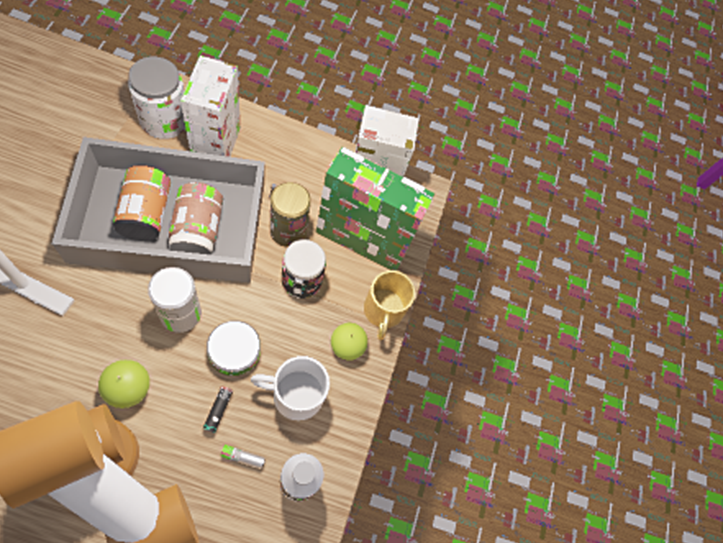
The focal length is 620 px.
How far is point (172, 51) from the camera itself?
214.6 cm

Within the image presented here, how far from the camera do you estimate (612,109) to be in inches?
92.47

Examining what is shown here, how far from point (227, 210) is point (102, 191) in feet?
0.70

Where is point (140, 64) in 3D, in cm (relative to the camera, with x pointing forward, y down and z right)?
(106.7, -35.1, -37.6)

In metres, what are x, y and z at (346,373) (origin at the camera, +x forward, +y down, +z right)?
(1.039, 0.171, -0.024)

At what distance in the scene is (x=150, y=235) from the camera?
104.9 centimetres

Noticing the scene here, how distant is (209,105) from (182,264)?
260mm

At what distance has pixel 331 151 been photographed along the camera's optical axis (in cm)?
120.7

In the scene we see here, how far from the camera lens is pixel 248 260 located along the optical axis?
1012 millimetres

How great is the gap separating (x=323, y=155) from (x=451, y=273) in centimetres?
87.8

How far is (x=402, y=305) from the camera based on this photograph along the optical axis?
1096mm

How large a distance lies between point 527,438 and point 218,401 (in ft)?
3.67

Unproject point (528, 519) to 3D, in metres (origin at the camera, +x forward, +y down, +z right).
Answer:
(1.699, 0.691, 0.467)

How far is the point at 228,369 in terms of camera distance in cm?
98.0

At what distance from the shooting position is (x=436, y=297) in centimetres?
192.5

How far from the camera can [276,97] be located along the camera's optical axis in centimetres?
213.4

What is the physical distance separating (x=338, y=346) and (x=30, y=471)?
48.3 centimetres
